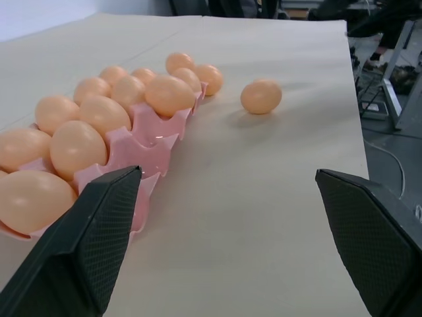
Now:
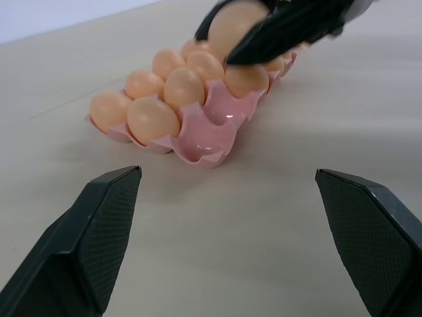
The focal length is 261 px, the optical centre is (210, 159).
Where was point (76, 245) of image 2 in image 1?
on the gripper
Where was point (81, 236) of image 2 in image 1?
on the gripper
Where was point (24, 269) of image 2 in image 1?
on the gripper
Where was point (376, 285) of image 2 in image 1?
on the gripper
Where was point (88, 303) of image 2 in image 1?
on the gripper
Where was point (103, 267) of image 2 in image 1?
on the gripper
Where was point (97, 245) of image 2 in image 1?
on the gripper
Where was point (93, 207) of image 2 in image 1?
on the gripper
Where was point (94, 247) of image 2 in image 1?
on the gripper
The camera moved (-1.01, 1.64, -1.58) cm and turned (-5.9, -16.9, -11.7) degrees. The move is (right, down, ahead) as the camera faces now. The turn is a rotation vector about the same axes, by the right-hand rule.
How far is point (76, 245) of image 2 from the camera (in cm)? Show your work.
Match in image 1: it moves with the camera, so can't triangulate
Estimated depth ≈ 5.7 cm
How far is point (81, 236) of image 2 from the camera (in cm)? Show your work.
Match in image 1: it moves with the camera, so can't triangulate
Estimated depth ≈ 5.8 cm
